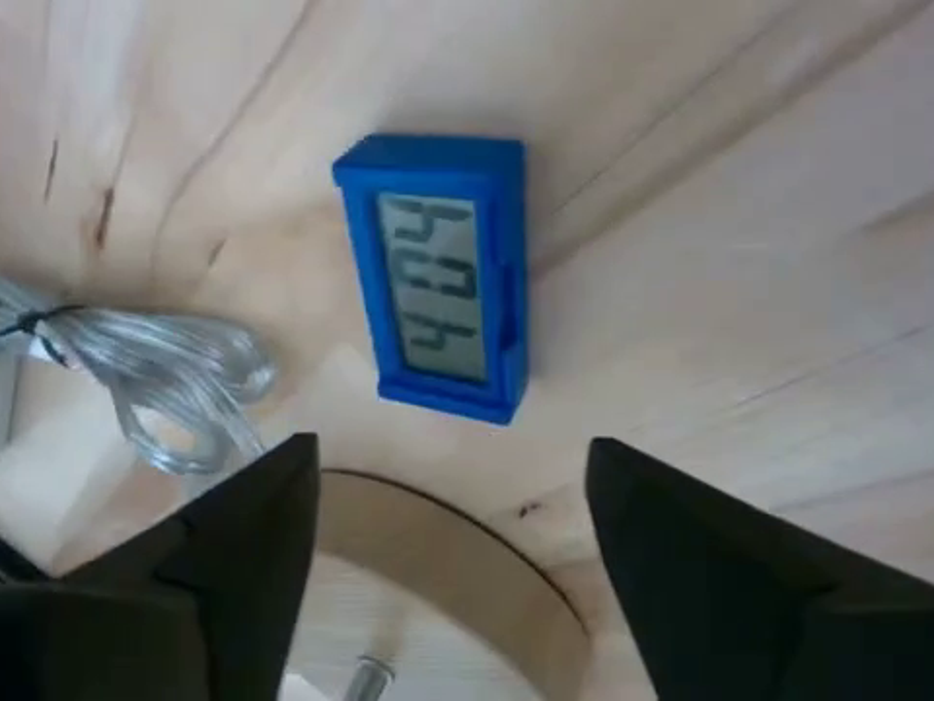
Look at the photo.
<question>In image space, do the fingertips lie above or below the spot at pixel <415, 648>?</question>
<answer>above</answer>
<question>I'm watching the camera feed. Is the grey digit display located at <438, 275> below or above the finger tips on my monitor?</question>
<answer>above</answer>
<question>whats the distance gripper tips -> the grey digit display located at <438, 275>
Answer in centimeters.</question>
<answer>roughly 3.9 centimeters</answer>
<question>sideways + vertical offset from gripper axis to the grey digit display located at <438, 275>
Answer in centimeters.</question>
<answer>left 0.2 centimeters, up 2.5 centimeters</answer>
